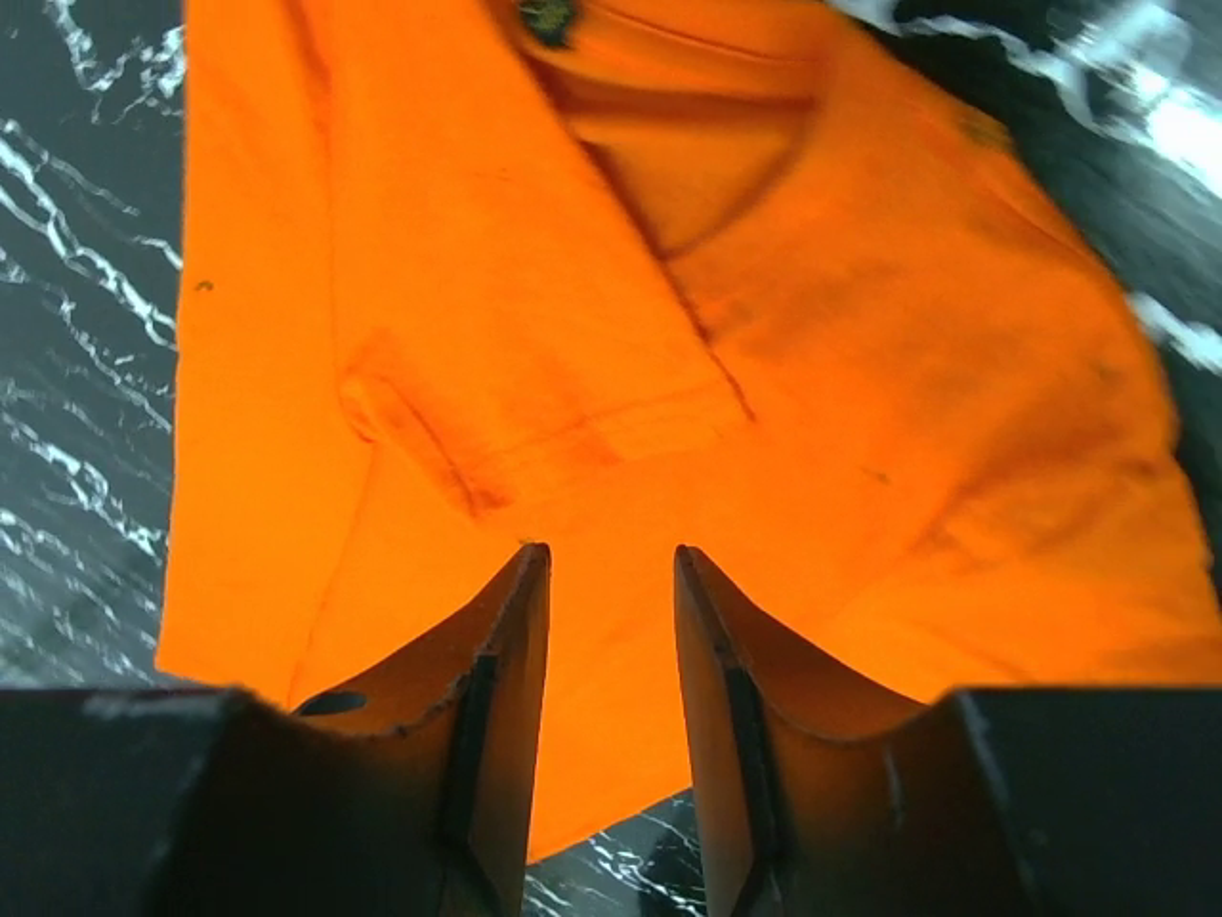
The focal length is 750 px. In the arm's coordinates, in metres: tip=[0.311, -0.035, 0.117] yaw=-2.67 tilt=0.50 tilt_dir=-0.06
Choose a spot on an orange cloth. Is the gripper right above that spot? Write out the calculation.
Orange cloth: at (825, 354)
Spot straight below the gripper: (757, 347)
Gap right in the picture ≈ 0.020 m
Gap up in the picture ≈ 0.001 m
Picture right, in the arm's axes = (cos(yaw), sin(yaw)) = (cos(-2.67), sin(-2.67)) = (-0.891, -0.454)
Picture up, in the arm's axes = (-sin(yaw), cos(yaw)) = (0.454, -0.891)
Move = gap right * picture right + gap up * picture up = 0.020 * (-0.891, -0.454) + 0.001 * (0.454, -0.891) = (-0.017, -0.010) m
Target = tip + move = (0.311, -0.035) + (-0.017, -0.010) = (0.294, -0.045) m
Distance to move = sqrt((-0.017)^2 + (-0.010)^2) = 0.01972 m
Lined up (within 0.02 m)? 0.01972 < 0.02, so yes
